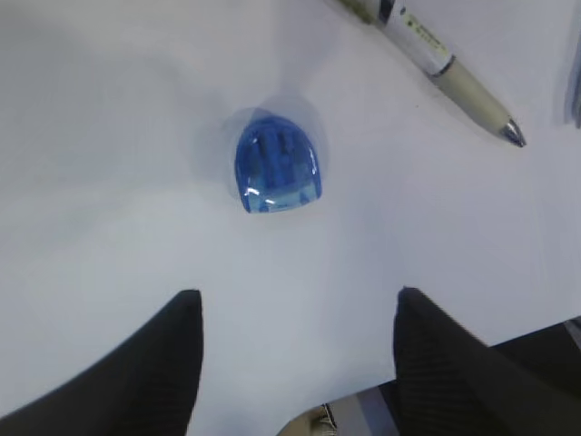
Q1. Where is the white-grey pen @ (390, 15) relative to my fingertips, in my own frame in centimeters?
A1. 3.7 centimeters to the right / 7.8 centimeters up / 9.3 centimeters forward.

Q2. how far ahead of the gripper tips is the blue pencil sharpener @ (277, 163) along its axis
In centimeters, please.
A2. 7.8 centimeters.

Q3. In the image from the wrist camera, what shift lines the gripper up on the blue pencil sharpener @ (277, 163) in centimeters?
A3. 0.9 centimeters to the left / 2.2 centimeters up.

